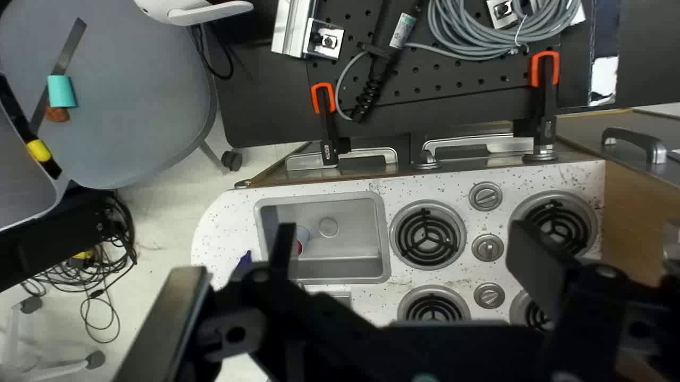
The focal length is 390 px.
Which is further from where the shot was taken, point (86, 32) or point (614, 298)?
point (86, 32)

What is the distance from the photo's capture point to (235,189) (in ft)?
2.502

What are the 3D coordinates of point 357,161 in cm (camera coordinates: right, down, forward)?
(3.6, -6.4, 80.3)

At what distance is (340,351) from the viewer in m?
0.078

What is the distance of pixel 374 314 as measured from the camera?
0.747 metres

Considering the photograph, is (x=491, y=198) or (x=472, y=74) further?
(x=491, y=198)

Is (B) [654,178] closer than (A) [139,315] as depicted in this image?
Yes

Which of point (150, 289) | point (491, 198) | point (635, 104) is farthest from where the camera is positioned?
point (150, 289)

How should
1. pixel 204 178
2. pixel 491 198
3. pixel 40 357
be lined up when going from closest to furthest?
pixel 491 198, pixel 204 178, pixel 40 357

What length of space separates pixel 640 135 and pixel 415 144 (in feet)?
1.191

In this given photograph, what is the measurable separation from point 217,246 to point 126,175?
32.5 cm

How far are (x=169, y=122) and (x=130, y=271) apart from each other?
3.564ft

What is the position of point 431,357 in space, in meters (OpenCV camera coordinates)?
(0.018, 0.034, 0.079)

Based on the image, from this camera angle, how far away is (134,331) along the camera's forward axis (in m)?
1.782

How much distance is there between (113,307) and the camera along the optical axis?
177.1 cm

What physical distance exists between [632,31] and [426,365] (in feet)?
1.795

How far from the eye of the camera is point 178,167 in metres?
1.462

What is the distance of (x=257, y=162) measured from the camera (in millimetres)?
1378

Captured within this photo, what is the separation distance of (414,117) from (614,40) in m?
0.246

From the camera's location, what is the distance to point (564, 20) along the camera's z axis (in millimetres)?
449

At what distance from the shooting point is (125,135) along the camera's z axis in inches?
35.67

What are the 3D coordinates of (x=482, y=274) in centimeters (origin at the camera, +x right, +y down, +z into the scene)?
(25.0, 14.6, 68.7)

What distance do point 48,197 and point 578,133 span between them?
1258 millimetres
